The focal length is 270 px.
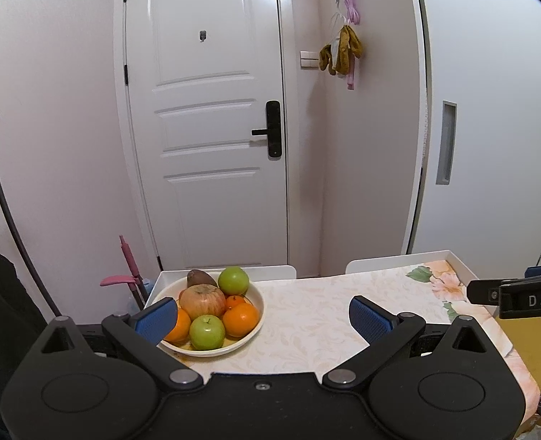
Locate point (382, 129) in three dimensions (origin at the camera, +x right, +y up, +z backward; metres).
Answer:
(0.302, 0.248, -0.652)

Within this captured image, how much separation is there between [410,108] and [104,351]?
2.088 ft

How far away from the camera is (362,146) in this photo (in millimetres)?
811

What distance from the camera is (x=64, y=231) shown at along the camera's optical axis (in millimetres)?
712

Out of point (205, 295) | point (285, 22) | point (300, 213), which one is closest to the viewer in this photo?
point (205, 295)

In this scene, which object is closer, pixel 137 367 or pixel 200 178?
pixel 137 367

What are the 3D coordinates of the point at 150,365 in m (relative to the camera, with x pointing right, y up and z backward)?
(-0.033, -0.039, -0.060)

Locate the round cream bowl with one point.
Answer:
[258,303]

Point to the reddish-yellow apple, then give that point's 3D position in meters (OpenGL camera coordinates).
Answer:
(202, 300), at (-0.102, -0.120, -0.381)

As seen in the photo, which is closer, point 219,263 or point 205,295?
point 205,295

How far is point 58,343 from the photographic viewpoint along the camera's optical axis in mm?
66

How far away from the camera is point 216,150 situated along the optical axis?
4.086 ft

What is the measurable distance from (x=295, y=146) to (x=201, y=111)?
47.9cm

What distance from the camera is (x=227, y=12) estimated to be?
0.967 m

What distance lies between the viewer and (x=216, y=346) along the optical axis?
1.122ft

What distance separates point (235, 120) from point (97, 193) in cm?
70.2

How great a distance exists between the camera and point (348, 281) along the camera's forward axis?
0.510 meters

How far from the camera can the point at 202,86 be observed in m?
1.116

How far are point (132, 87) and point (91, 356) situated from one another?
4.524 ft

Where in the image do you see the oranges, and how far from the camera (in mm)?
(241, 319), 370 mm
